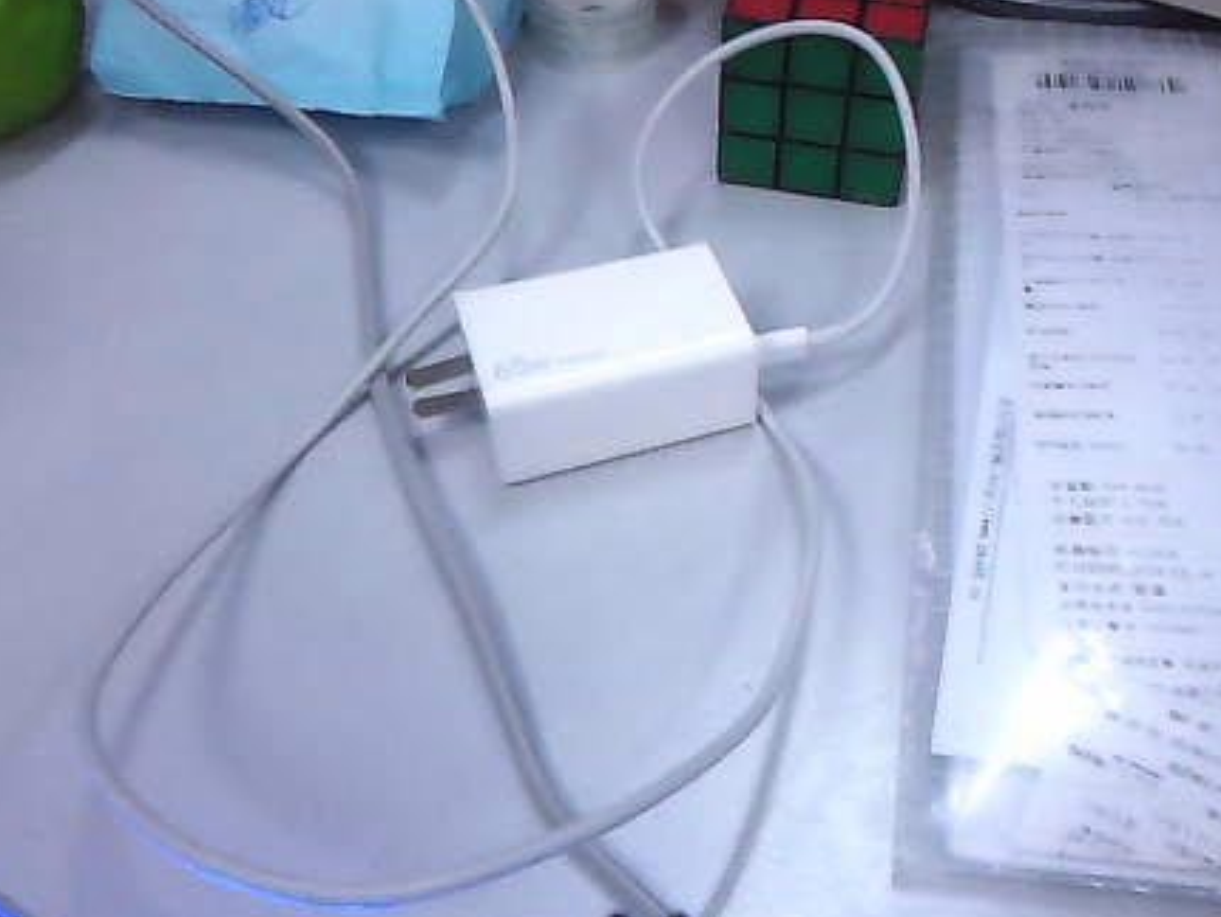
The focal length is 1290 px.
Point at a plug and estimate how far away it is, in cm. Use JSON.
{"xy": [614, 359], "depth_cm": 30.6}
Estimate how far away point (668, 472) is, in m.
0.32
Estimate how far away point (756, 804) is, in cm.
26.4
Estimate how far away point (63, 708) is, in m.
0.28
